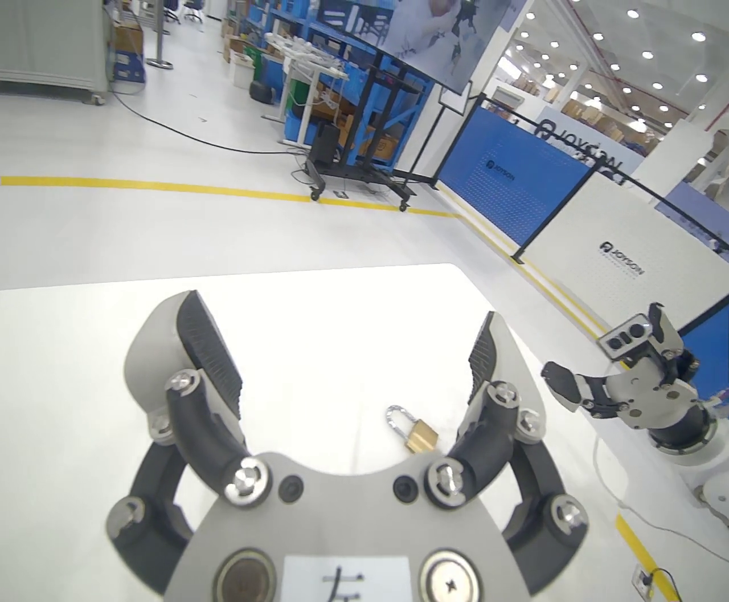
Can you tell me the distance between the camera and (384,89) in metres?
2.156

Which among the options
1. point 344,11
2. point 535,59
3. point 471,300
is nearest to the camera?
point 471,300

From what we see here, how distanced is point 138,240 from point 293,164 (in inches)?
59.69

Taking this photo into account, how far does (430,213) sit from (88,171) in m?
2.627

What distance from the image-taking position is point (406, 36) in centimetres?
159.9

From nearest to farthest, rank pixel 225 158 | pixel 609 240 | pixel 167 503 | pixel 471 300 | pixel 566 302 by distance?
pixel 167 503
pixel 471 300
pixel 225 158
pixel 609 240
pixel 566 302

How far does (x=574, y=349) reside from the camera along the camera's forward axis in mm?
2051

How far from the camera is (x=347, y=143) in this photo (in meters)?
2.222

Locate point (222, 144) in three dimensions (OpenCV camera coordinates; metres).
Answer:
(-1.041, -1.235, 2.088)

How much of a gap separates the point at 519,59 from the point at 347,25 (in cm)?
560.5

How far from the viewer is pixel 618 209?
2.095m

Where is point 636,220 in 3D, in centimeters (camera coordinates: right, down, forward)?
(224.4, -64.5, 201.0)

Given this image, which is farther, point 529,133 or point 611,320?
point 529,133

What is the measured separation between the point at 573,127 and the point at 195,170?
418.9 centimetres

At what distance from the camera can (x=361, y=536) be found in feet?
0.168

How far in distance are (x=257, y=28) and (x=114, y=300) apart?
5.648 m

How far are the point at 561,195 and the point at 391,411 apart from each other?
2.980m

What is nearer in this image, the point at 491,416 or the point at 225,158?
the point at 491,416

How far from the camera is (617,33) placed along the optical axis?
10.853 ft

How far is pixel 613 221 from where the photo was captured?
2.136 metres

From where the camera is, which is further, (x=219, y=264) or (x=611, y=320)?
(x=611, y=320)

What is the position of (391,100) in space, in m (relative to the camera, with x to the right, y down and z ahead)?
(0.279, -1.530, 2.023)

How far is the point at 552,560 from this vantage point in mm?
54
